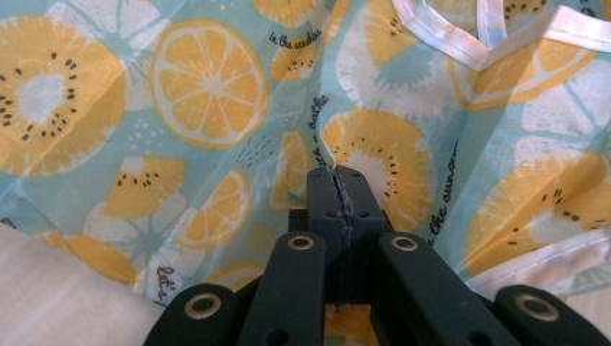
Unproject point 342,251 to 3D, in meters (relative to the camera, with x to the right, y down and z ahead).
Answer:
(0.010, 0.021, 0.085)

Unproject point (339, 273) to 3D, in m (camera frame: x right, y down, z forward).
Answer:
(0.009, 0.027, 0.085)

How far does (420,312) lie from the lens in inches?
2.15

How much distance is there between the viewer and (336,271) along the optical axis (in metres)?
0.085

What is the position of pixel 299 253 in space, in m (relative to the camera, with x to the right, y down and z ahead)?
(-0.002, 0.018, 0.070)

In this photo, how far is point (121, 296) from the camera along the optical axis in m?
0.114

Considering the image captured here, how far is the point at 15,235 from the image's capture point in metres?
0.117

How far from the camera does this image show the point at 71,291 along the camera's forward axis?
112mm

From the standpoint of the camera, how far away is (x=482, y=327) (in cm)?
4.9

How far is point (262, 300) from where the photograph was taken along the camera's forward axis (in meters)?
0.056

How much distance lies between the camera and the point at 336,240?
0.085 meters

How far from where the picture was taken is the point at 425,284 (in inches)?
2.38
